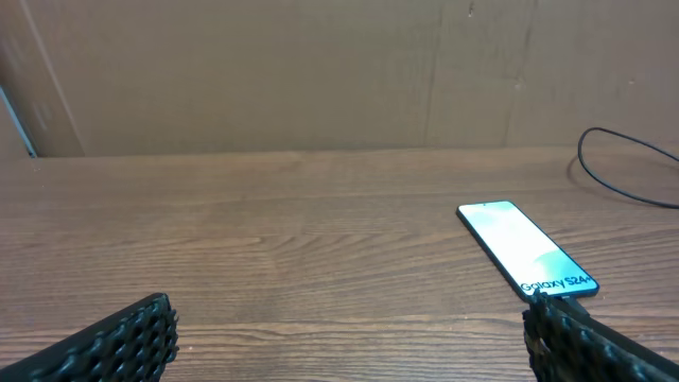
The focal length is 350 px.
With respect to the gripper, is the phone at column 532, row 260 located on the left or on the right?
right

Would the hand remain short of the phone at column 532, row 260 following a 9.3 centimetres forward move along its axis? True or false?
true

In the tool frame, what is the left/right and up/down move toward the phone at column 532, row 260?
right 19.5 centimetres; down 14.3 centimetres

